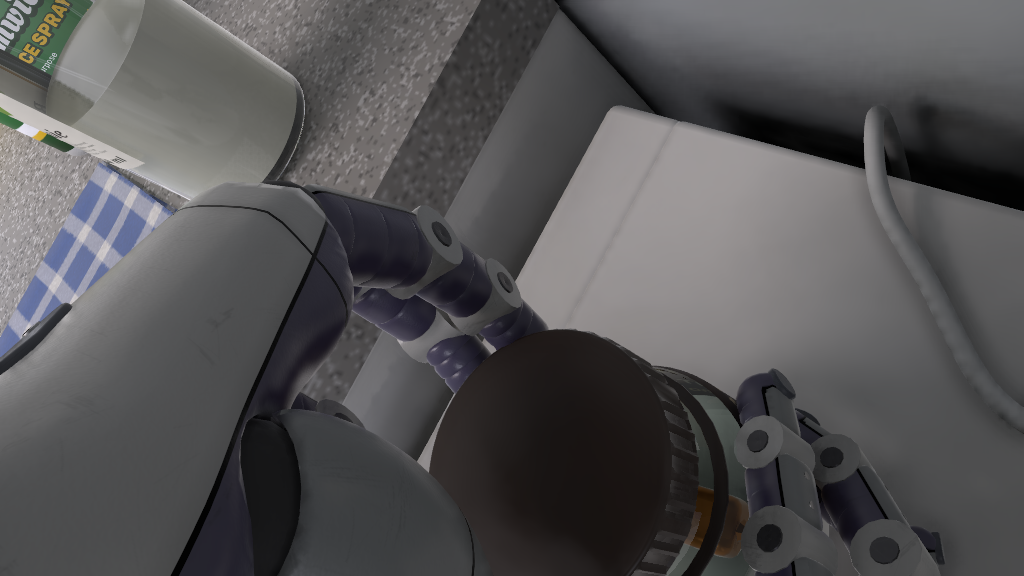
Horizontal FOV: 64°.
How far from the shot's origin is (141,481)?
0.078 metres

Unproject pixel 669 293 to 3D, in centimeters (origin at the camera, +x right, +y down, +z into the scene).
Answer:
(6.0, 0.2, 31.0)

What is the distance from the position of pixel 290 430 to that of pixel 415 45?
28.5cm

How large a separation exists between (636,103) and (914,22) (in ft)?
0.641

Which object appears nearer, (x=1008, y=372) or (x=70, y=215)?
(x=1008, y=372)

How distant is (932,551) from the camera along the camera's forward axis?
219mm

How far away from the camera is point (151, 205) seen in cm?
44.2

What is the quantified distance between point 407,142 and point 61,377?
0.264 meters

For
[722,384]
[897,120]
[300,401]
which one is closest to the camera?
[300,401]

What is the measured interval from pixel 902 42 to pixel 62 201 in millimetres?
488

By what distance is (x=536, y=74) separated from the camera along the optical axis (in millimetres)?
375

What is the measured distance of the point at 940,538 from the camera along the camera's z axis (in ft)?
0.725

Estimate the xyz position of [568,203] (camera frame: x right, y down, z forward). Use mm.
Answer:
(25, -37, 354)

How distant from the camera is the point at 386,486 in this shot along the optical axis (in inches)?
3.97

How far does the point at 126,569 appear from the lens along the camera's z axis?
0.239 ft

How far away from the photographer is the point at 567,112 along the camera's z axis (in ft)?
1.304

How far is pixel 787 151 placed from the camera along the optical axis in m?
0.302

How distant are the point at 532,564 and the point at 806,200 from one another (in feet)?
0.576

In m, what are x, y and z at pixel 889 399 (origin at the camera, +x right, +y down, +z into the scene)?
(0.117, 0.034, 0.253)

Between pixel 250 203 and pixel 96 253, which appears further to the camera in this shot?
pixel 96 253

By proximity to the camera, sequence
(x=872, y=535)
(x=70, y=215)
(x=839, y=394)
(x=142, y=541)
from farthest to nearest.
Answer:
(x=70, y=215) > (x=839, y=394) > (x=872, y=535) > (x=142, y=541)

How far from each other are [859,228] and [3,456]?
0.262 meters

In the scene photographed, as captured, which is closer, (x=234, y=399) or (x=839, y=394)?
(x=234, y=399)
